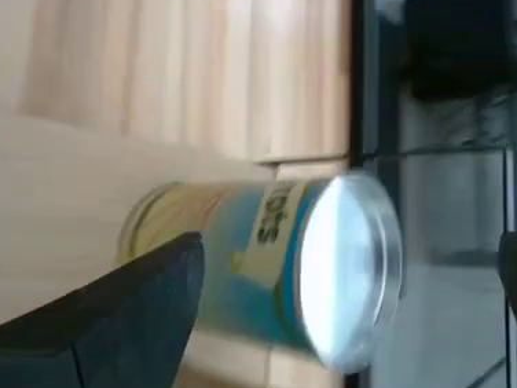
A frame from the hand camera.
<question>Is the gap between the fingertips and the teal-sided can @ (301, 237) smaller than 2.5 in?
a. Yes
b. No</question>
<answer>a</answer>
